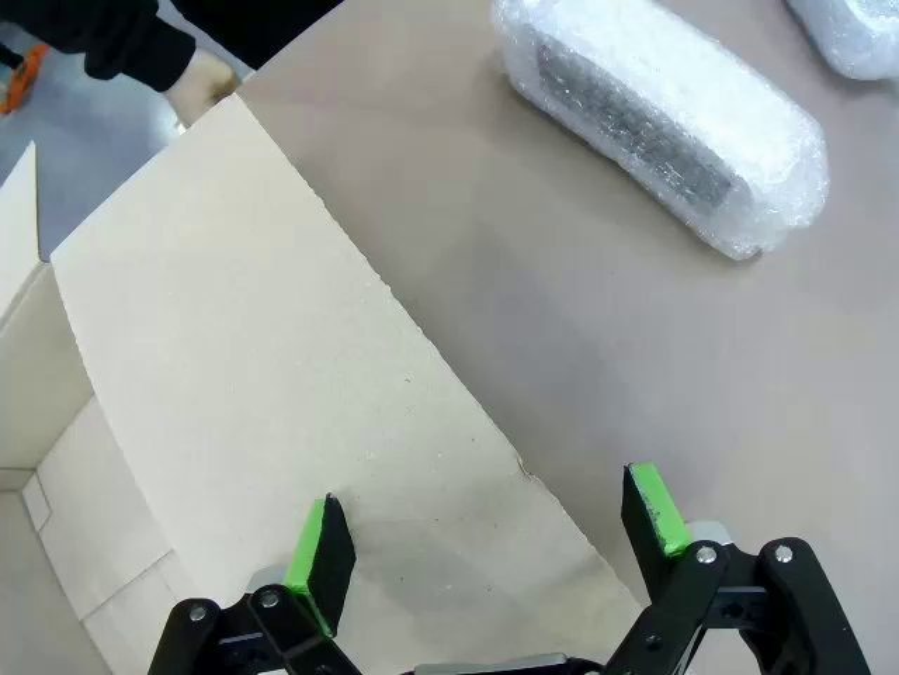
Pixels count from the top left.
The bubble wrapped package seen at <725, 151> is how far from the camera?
6.6 inches from the camera.
